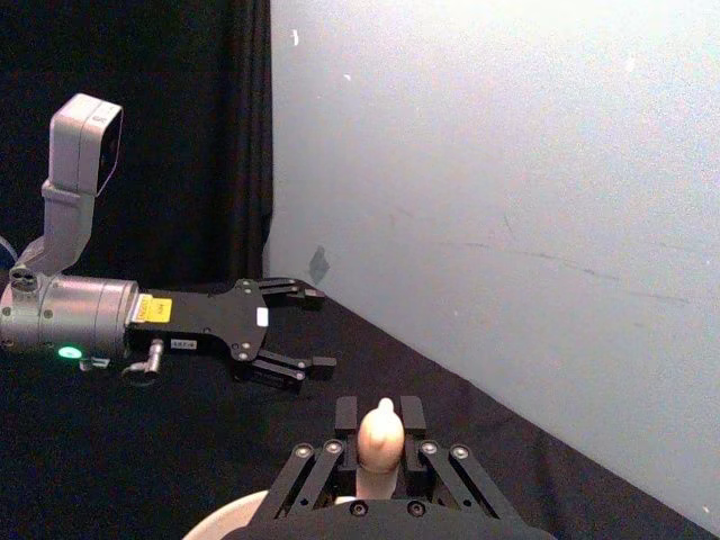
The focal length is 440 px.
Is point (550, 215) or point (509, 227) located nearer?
point (550, 215)

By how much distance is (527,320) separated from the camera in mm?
480

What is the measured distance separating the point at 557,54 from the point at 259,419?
0.460m

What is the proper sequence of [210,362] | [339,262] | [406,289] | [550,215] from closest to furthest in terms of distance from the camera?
[550,215] < [210,362] < [406,289] < [339,262]

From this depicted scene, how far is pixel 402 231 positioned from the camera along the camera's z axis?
2.068 ft

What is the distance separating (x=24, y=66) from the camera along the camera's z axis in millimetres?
713

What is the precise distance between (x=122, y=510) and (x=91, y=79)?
28.91 inches

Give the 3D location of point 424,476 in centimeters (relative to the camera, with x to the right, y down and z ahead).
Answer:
(2.0, 6.2, 13.2)

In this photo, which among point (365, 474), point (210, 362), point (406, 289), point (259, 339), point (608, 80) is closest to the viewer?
point (365, 474)

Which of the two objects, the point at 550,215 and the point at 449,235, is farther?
the point at 449,235

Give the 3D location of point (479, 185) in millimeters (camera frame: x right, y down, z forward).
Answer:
(141, -99, 514)

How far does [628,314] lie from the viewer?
39.5 centimetres

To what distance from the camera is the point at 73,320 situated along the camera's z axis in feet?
0.953

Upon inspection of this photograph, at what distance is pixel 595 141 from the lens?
40.4cm

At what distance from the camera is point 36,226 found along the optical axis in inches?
30.76

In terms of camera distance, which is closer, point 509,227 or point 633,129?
point 633,129

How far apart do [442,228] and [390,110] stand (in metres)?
0.191

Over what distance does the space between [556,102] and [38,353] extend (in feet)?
1.581

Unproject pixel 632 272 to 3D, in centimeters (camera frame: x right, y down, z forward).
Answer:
(24.3, 0.2, 38.9)

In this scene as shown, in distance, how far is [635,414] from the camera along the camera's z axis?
397 millimetres

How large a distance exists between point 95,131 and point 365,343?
18.14 inches

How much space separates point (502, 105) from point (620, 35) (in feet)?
0.408

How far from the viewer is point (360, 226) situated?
2.317 ft
